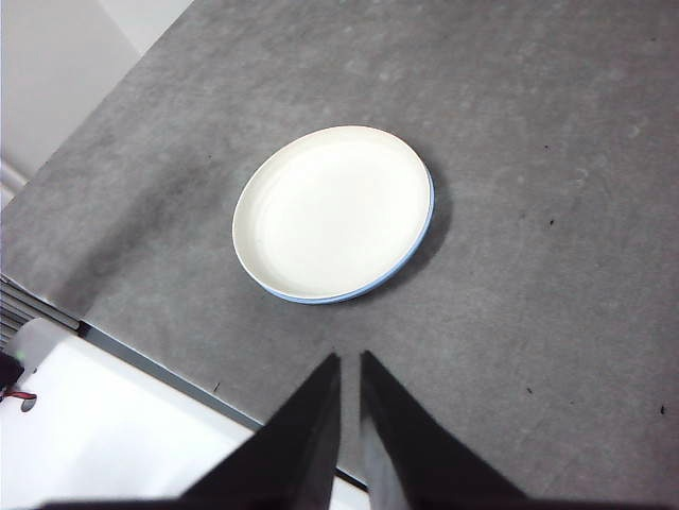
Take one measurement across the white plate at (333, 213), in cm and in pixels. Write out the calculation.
Actual size ~ 19.8 cm
Opposite edges: (262, 285), (404, 142)
Size in the image = sqrt((404 - 262)**2 + (285 - 142)**2) = 202 px
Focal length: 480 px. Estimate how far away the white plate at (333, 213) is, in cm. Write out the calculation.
Distance = focal length * actual size / size in the image = 480 * 19.8 / 202 = 47.0 cm
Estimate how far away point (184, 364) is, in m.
0.465
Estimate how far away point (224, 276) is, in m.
0.511
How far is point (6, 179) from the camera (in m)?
1.295
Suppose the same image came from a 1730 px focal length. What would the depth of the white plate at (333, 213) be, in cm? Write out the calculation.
Distance = focal length * actual size / size in the image = 1730 * 19.8 / 202 = 169.6 cm
